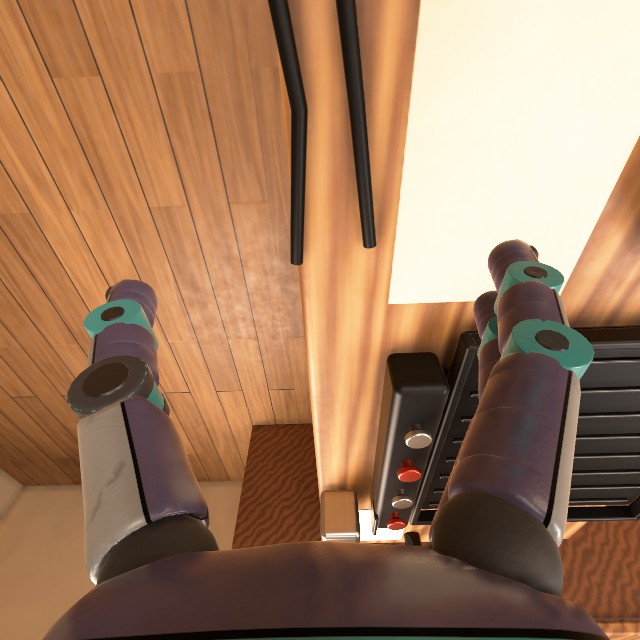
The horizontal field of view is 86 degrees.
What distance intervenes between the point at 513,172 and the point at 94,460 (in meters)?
0.47

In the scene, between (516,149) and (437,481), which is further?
(437,481)

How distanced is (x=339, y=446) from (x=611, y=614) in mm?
1432

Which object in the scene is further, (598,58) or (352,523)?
(352,523)

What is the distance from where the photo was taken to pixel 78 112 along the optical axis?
1.00 m

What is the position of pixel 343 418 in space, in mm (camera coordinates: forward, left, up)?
(715, -50, -208)

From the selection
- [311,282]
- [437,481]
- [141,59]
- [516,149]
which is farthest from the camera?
[141,59]

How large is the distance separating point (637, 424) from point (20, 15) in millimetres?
1726

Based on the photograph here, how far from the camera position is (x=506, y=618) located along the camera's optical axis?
34 millimetres

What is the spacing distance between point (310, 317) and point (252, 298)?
92.7cm

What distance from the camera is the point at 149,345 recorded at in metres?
0.09

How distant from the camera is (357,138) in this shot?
1.194ft

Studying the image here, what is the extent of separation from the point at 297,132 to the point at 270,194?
0.84 metres

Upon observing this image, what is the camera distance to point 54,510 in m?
2.33

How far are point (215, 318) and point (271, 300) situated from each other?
27.3cm

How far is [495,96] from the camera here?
13.84 inches

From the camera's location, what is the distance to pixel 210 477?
2.41 m

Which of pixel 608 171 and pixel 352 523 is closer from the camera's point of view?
pixel 608 171

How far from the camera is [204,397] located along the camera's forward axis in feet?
6.03

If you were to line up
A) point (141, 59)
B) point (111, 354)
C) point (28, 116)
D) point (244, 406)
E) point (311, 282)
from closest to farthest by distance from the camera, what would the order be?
point (111, 354)
point (311, 282)
point (141, 59)
point (28, 116)
point (244, 406)

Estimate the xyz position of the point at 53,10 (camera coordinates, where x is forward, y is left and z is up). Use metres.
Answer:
(0.857, 0.674, 0.783)

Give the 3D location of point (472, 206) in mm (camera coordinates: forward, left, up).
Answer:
(425, -191, 142)

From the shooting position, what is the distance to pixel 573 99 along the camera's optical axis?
0.35 m
